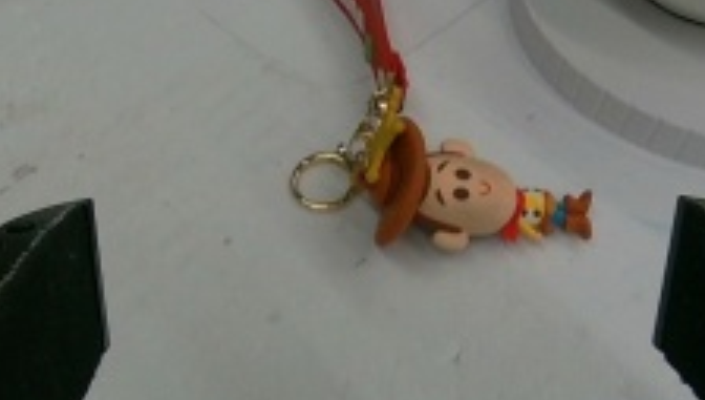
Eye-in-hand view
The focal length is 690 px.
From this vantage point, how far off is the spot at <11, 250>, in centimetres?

7.9

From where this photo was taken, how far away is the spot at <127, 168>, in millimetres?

240

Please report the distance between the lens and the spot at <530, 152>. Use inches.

9.7

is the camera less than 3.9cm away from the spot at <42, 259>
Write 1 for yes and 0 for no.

0

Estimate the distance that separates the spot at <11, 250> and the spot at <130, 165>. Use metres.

0.168

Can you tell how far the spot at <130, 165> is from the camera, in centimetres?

24.1

